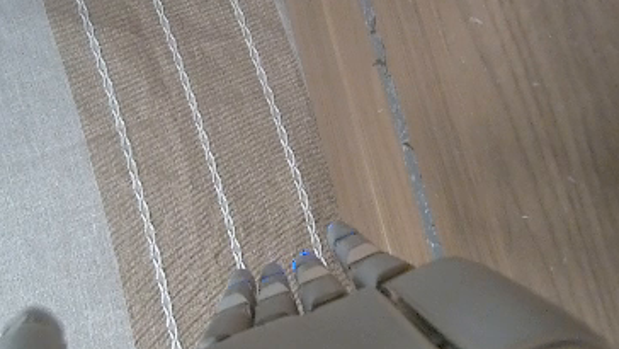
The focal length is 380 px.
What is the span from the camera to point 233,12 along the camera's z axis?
56.8 cm

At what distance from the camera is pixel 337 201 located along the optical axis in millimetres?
513

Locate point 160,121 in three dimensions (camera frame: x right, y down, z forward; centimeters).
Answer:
(-20.6, -6.6, 51.2)

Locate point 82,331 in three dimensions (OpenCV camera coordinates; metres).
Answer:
(-0.285, 0.179, 0.427)

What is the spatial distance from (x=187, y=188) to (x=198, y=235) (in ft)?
0.199

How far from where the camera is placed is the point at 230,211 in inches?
19.37

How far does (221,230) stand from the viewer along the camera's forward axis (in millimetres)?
484

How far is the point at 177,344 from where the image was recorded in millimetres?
437

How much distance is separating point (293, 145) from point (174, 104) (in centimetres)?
17.3

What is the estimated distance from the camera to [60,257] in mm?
447

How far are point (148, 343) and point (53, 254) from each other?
165 mm

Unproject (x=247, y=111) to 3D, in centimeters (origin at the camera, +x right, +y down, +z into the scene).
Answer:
(-8.9, -7.8, 53.2)

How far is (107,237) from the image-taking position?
0.462 metres

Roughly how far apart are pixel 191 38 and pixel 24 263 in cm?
35.9

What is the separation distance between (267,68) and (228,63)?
56mm

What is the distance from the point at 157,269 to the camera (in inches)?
18.05

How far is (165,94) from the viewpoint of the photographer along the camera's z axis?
0.523 m

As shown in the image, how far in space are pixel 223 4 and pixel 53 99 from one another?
10.64 inches

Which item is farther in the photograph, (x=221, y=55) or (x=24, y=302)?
(x=221, y=55)
